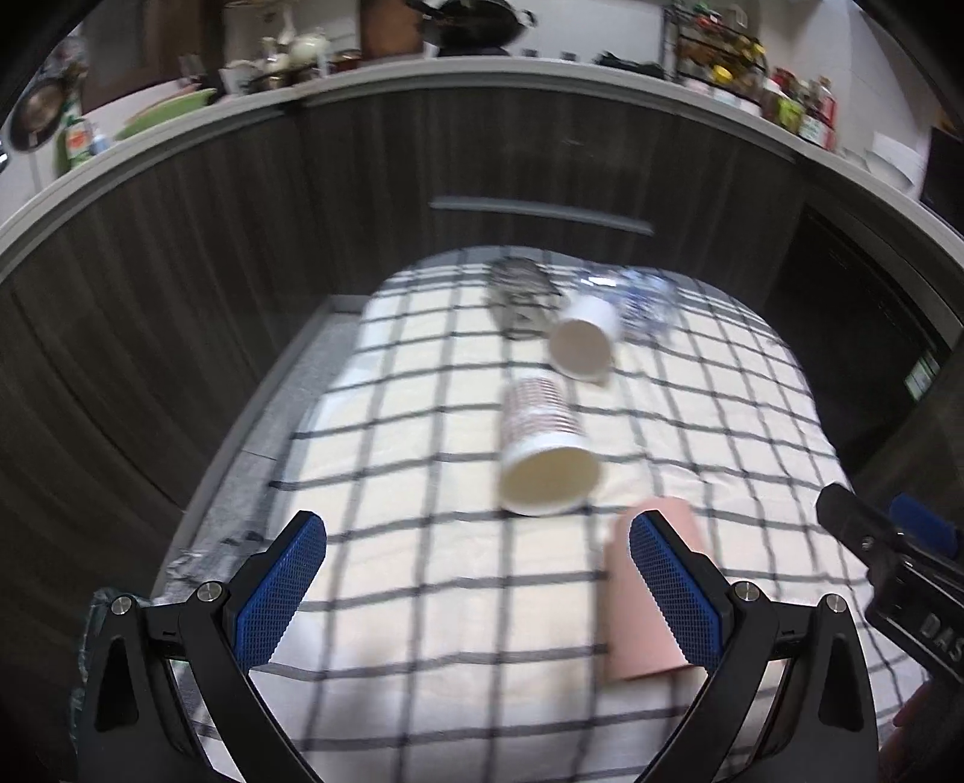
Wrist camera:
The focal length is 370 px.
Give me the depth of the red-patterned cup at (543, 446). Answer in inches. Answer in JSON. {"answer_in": 8.6}
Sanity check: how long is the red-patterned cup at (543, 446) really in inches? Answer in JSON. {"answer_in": 4.0}
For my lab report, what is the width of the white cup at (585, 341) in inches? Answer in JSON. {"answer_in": 2.4}
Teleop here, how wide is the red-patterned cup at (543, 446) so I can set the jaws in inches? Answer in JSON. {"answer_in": 2.4}
